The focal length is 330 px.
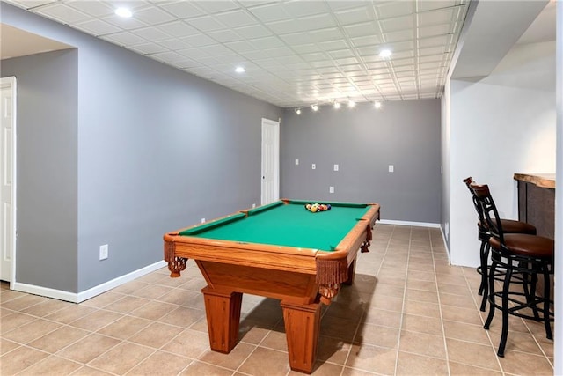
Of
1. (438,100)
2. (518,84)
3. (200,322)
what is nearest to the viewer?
(200,322)

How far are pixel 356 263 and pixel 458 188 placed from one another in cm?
146

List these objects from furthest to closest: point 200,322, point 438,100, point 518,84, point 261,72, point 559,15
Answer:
point 438,100, point 261,72, point 518,84, point 200,322, point 559,15

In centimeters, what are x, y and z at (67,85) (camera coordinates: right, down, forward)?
(-184, -88, 282)

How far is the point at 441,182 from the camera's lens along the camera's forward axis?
5.77 metres

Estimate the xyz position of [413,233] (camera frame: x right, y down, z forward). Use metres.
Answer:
(2.20, 0.77, 5.48)

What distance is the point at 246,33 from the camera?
286cm

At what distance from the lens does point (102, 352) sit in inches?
82.2

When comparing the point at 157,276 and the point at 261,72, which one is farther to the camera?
the point at 261,72

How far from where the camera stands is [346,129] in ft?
21.2

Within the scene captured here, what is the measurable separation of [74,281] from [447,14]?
376cm

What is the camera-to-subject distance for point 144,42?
309cm

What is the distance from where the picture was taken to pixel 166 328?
7.88ft

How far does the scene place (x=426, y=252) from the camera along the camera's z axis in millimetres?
4387

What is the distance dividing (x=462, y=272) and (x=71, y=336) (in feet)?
12.0

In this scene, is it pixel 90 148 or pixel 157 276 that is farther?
pixel 157 276

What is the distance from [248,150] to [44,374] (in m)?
4.16

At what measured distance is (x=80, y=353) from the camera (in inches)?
82.0

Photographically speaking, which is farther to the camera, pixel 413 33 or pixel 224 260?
pixel 413 33

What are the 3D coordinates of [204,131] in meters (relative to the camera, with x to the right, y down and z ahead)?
(-1.05, -0.77, 4.45)

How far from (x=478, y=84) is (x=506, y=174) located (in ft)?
3.35

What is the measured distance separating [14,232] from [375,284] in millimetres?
3502

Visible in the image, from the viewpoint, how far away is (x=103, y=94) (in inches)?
119
